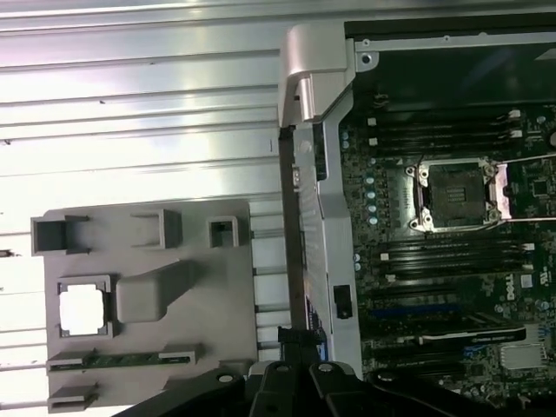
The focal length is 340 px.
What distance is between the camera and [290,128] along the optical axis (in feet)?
1.048

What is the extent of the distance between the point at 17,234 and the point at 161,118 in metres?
0.198

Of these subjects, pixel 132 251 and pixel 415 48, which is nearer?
pixel 415 48

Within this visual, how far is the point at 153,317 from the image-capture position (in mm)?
222

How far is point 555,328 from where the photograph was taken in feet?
1.167

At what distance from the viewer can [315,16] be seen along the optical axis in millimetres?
382

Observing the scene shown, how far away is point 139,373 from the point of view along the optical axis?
35.5cm

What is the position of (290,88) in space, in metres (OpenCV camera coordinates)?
(0.008, -0.082, 0.226)

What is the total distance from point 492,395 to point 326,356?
25.5 centimetres

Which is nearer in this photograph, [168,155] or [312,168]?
[312,168]

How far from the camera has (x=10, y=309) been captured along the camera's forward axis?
36.1cm

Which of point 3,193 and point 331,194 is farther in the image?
point 3,193

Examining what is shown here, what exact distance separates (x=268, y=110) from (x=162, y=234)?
173 millimetres

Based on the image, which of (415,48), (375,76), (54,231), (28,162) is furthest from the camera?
(28,162)

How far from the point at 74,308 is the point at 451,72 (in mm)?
404

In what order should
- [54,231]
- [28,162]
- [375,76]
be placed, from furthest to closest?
[28,162] → [54,231] → [375,76]

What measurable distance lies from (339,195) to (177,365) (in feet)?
0.790

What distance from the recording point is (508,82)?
0.999ft

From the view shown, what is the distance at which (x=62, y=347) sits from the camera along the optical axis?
35.3cm

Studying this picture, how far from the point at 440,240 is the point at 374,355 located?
136mm

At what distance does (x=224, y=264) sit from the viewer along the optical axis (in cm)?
36.2

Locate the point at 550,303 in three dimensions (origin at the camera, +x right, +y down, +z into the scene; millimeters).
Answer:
(286, 95, 356)

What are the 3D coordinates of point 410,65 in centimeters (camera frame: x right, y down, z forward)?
(9.4, -10.5, 24.2)
